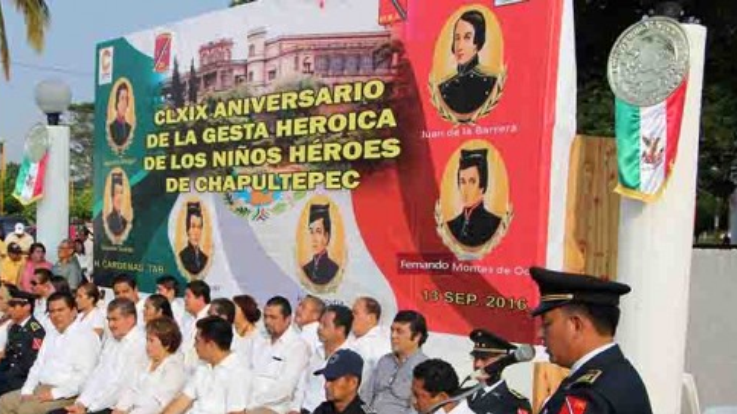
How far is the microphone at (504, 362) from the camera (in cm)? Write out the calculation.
Edge pixels: (473, 360), (535, 352)
True size across the view ≈ 16.7 cm
Size in the image = √((535 - 473)² + (360 - 352)²) = 63 px
Focal length ≈ 1080 px
Depth = focal length · true size / size in the image = 1080 · 16.7 / 63 = 286.3 cm
